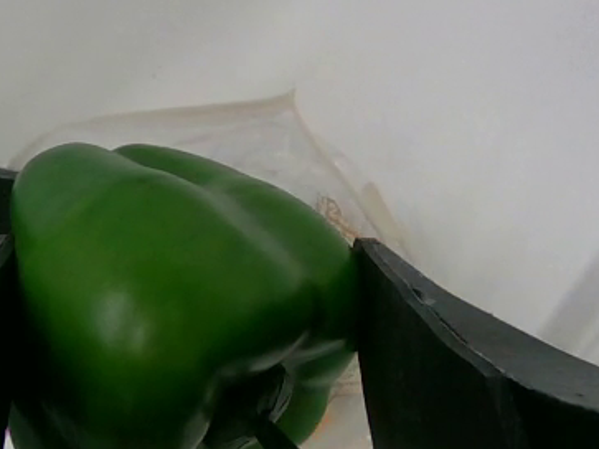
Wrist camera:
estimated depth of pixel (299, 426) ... 5.8 inches.
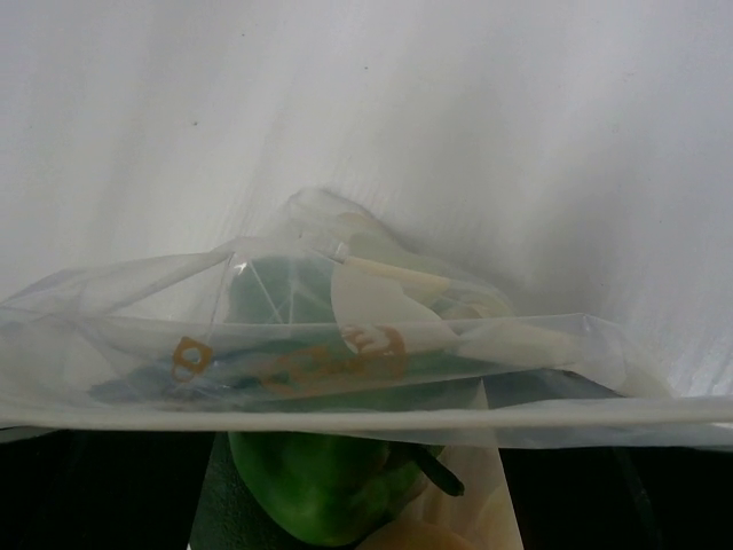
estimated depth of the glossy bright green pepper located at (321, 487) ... 4.4 inches.
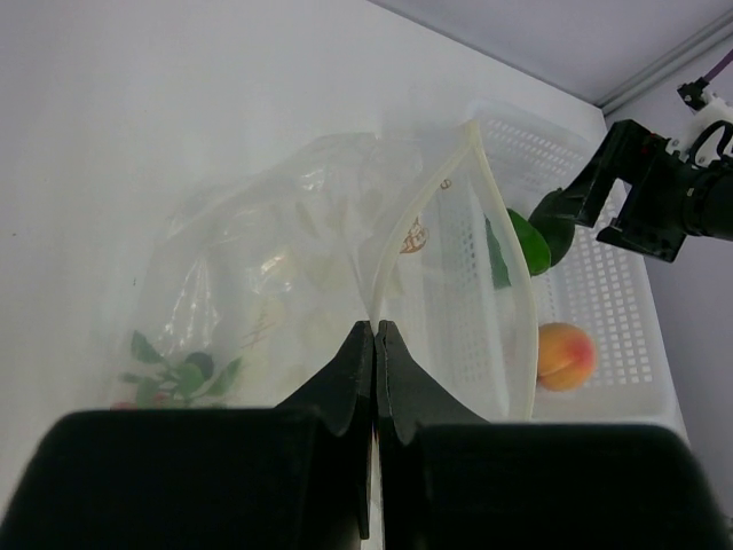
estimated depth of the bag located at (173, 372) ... 13.4 inches.
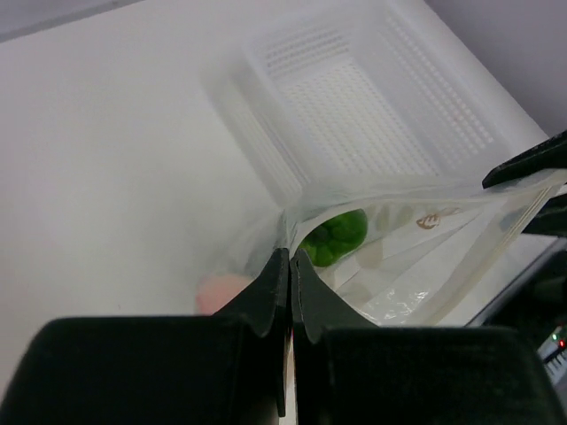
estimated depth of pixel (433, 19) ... 26.7 inches.
